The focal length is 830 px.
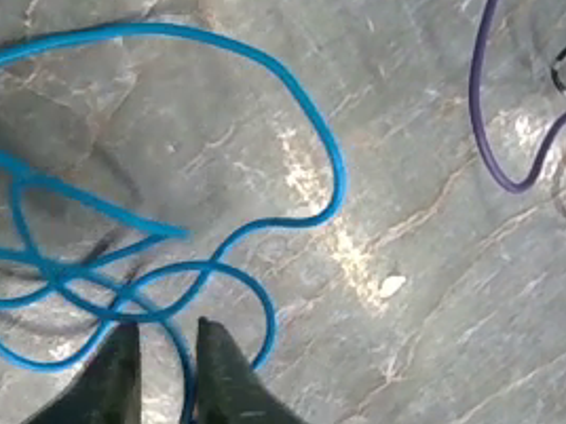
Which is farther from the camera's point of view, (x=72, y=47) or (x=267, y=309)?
(x=267, y=309)

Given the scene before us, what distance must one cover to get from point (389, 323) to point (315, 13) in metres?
0.093

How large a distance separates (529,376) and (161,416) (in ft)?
0.416

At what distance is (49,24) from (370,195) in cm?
8.5

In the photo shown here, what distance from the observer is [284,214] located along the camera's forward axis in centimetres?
17.8

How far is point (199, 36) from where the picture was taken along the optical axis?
5.68 inches

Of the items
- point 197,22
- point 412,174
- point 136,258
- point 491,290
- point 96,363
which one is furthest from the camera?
point 491,290

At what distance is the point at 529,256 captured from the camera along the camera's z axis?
0.756ft

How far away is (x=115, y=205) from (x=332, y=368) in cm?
8.7

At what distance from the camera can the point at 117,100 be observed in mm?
144

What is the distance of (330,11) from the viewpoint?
156 mm

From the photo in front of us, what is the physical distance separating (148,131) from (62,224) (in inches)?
0.94

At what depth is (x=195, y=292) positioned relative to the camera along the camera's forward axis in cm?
17.8

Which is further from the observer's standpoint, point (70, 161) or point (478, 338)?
point (478, 338)

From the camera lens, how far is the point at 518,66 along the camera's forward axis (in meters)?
0.188

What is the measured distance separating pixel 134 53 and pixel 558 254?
14.4 cm

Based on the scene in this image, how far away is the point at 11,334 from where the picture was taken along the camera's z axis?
0.160m

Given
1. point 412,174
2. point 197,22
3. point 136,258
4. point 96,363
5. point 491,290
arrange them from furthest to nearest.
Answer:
1. point 491,290
2. point 412,174
3. point 136,258
4. point 197,22
5. point 96,363

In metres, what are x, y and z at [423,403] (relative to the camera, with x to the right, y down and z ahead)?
(0.040, 0.056, 0.247)

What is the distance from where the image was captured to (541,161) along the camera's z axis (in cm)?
21.0

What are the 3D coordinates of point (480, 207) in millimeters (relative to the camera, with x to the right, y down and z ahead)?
(47, -1, 208)

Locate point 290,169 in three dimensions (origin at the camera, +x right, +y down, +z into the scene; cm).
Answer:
(0.1, -0.9, 17.2)

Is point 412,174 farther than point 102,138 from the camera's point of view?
Yes
